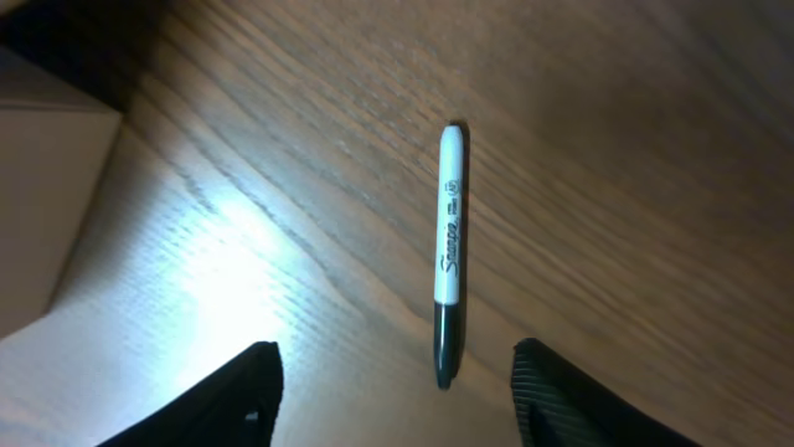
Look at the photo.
- What's the spacing between the jaw tips and the marker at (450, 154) (inches)? A rough figure will do.
= 5
